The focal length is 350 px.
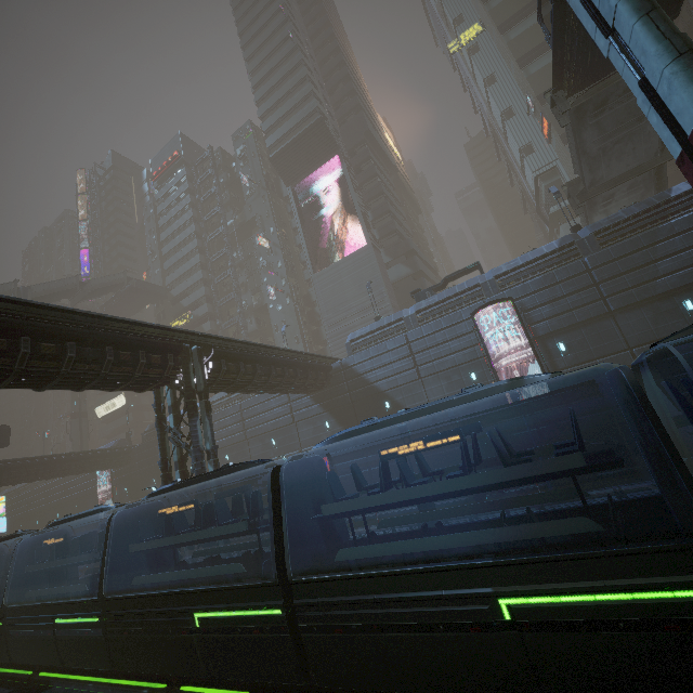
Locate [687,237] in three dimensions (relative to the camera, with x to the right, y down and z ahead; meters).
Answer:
(18.41, -5.88, 18.73)

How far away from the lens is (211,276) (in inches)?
2167

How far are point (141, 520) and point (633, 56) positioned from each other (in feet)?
72.2

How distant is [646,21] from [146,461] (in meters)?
49.3

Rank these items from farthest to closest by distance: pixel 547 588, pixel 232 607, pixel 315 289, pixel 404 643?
pixel 315 289 > pixel 232 607 > pixel 404 643 > pixel 547 588

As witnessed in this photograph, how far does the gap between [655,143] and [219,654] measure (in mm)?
33844

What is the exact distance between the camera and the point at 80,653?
40.4 feet

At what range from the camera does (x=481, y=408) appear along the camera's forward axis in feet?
75.2

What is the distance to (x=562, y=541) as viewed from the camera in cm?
710

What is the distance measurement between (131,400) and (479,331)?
64.4 meters

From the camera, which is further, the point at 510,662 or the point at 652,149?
the point at 652,149

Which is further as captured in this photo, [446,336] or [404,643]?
[446,336]

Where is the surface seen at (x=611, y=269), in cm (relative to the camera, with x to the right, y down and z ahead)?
(1547, -452, 2025)

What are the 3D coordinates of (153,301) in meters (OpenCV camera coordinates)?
(-34.18, -7.95, 61.28)

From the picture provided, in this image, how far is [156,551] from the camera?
40.5ft

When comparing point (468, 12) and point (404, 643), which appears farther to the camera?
point (468, 12)

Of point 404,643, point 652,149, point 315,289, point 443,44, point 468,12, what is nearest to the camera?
point 404,643

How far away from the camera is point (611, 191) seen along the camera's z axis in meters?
25.2

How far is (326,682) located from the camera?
769 cm

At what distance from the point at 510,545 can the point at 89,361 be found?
15624 millimetres

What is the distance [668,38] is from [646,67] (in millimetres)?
742

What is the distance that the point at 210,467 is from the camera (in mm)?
16875

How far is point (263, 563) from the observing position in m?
9.38
